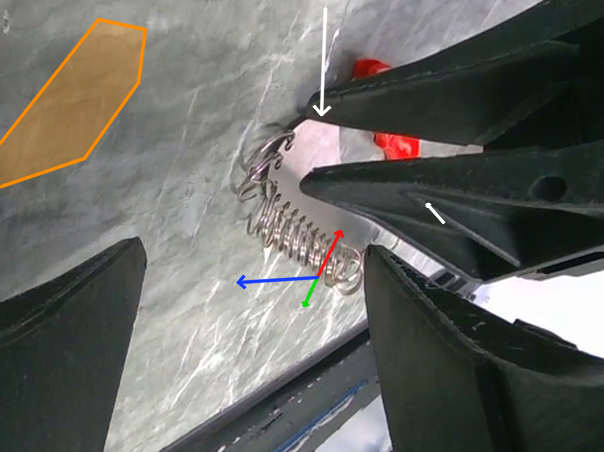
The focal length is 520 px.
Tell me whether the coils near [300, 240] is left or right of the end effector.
right
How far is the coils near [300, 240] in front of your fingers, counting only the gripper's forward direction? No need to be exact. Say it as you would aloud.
six centimetres
